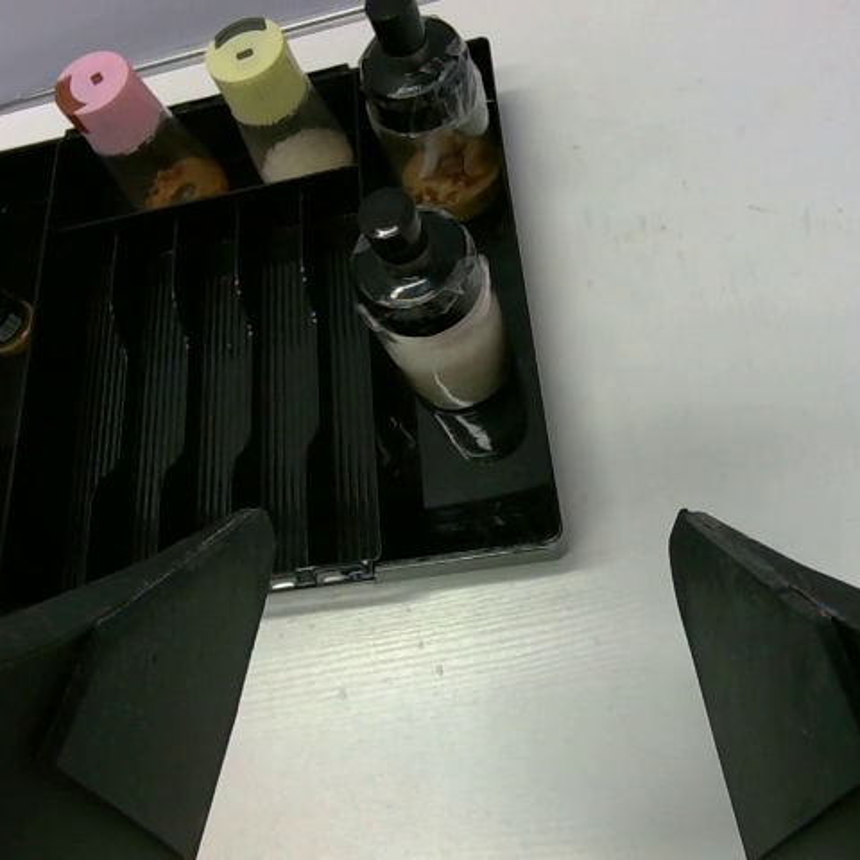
[INFO] axial distance tip to the pink cap at (99,90): 31.7 cm
[INFO] the yellow cap at (255,56) L/R of the fingertips: Left
[INFO] forward distance from fingertips along the gripper's pointing direction to the pale-filled bottle at (427,298): 16.1 cm
[INFO] sideways alignment to the pink cap at (99,90): Left 20.9 cm
